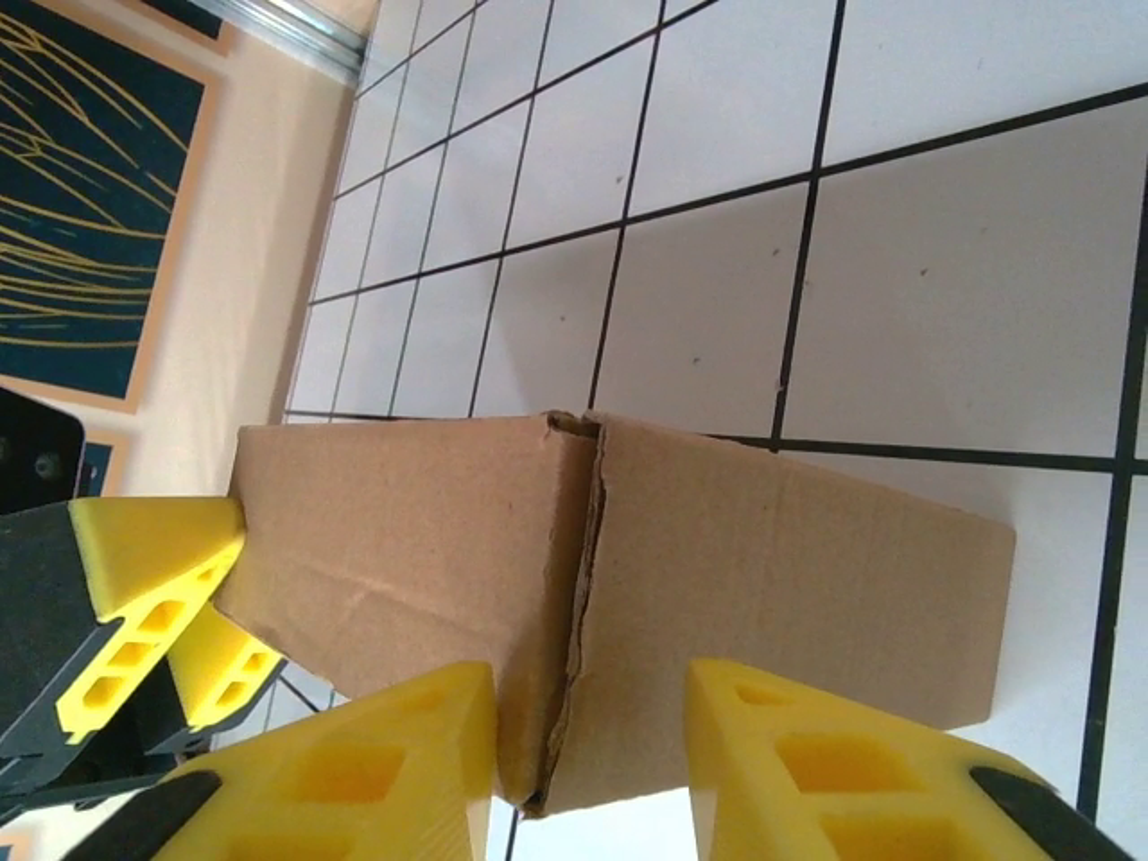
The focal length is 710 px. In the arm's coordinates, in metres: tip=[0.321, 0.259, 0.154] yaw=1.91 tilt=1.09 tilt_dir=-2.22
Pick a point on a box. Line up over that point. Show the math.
Box: at (587, 555)
Going straight down, the gripper lands at: (589, 699)
Error right in the image ≈ 0.005 m
Error up in the image ≈ 0.018 m
Image right, in the arm's axes = (cos(yaw), sin(yaw)) = (cos(1.91), sin(1.91)) = (-0.333, 0.943)
Image up, in the arm's axes = (-sin(yaw), cos(yaw)) = (-0.943, -0.333)
Move = error right × image right + error up × image up = 0.005 × (-0.333, 0.943) + 0.018 × (-0.943, -0.333) = (-0.019, -0.001) m
Goal = tip + move = (0.321, 0.259) + (-0.019, -0.001) = (0.302, 0.258) m
Length of the move = √((-0.019)² + (-0.001)²) = 0.019 m
Lined up already (within 0.02 m)? 0.019 < 0.02, so yes
